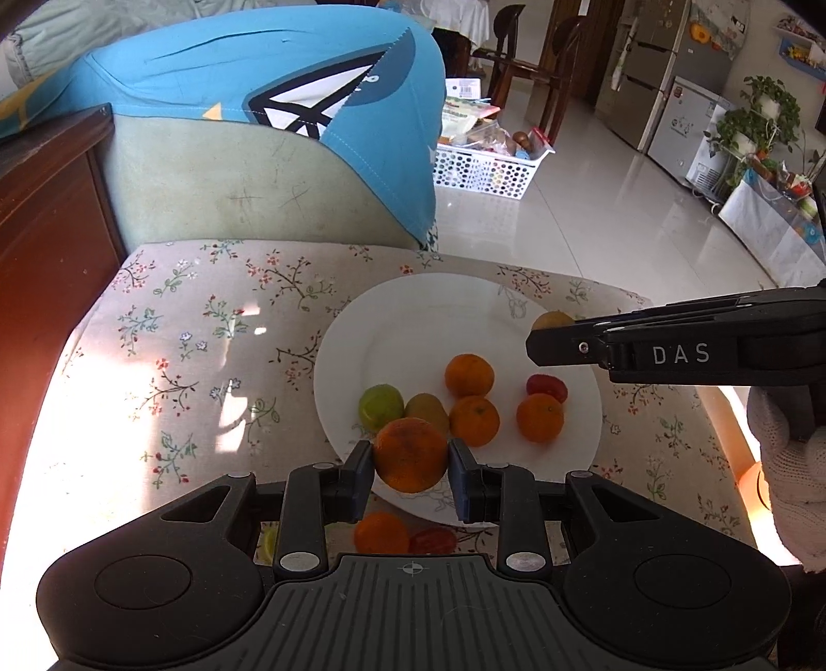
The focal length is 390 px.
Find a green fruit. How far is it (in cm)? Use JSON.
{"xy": [381, 406], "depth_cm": 21.7}
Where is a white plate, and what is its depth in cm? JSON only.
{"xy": [413, 320], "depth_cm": 29.5}
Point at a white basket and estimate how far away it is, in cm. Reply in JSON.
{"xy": [486, 165], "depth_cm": 109.1}
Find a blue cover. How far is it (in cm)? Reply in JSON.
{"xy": [289, 104], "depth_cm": 23.9}
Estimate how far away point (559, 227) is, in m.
1.14
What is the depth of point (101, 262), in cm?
27.0
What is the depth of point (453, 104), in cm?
93.1
